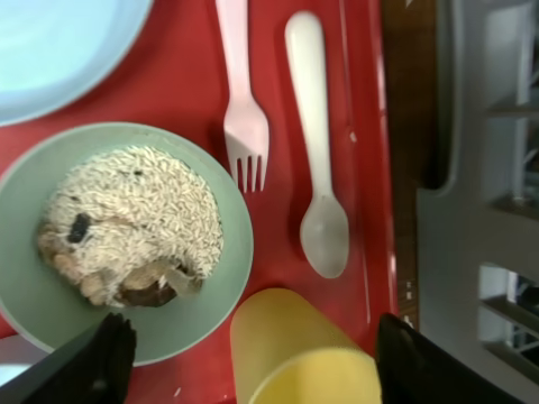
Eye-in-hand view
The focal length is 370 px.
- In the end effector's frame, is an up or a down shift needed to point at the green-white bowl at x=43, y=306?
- down
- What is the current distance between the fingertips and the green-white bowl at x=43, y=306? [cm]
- approximately 13.2 cm
